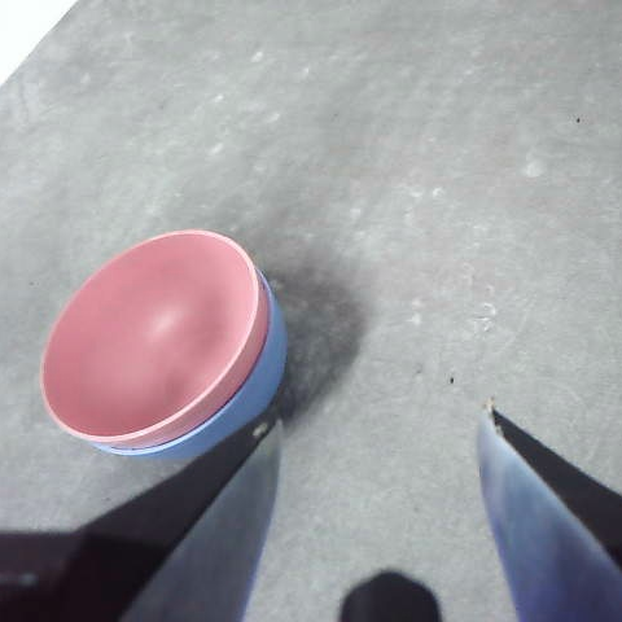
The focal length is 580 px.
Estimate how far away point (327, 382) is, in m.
0.41
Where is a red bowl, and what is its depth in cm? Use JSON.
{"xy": [156, 342], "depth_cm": 42.8}
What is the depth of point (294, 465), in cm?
38.3
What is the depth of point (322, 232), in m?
0.48
